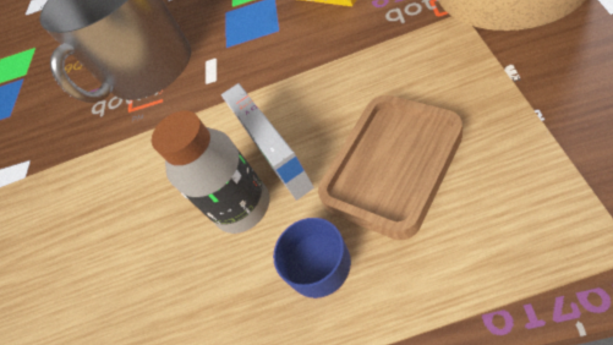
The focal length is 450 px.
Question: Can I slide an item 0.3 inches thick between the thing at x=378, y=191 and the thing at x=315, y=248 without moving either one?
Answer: Yes

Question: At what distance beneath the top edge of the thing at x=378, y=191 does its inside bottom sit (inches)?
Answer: 0.3 inches

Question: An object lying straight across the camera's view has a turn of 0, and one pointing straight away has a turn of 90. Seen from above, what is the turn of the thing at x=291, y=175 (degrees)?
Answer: 59°

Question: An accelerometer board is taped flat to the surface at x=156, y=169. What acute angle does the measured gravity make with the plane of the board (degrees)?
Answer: 90°

